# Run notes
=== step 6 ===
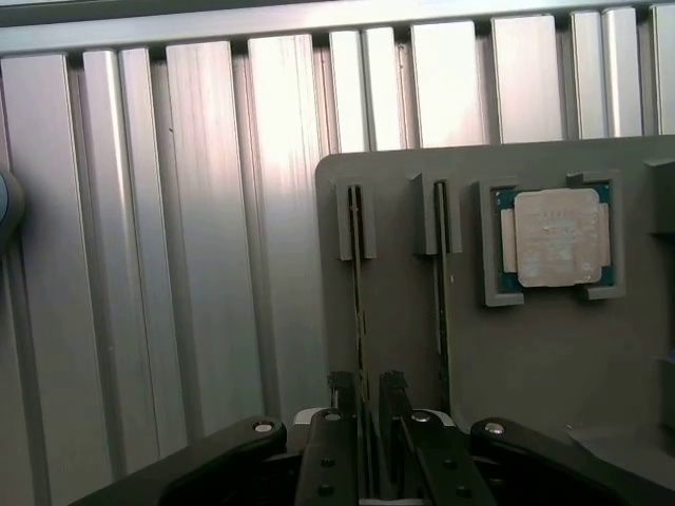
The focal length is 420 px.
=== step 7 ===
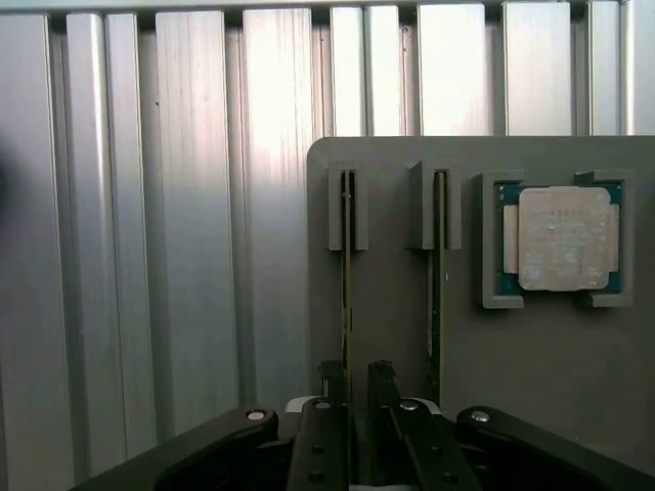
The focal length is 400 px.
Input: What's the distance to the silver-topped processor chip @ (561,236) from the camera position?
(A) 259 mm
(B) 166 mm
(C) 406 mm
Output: B
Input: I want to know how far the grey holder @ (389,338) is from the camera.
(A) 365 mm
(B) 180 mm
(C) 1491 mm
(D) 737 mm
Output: B
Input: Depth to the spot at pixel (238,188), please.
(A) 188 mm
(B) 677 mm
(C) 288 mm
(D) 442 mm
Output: A
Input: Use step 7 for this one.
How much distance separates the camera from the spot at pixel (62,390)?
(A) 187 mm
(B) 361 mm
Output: A
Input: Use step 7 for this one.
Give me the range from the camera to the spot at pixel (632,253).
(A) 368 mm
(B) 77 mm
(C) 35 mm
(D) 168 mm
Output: D
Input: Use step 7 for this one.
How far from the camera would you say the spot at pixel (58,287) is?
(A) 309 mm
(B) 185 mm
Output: B
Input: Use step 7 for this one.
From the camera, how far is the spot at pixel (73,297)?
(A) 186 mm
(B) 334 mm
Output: A
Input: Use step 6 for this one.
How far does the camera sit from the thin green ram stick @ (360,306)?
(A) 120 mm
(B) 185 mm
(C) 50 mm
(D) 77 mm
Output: B
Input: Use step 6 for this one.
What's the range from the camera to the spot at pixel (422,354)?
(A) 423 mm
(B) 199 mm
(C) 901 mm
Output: B
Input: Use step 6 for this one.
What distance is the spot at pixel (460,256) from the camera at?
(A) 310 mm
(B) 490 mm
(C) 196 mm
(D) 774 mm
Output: C
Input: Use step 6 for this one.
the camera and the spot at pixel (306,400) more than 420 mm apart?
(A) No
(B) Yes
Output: A
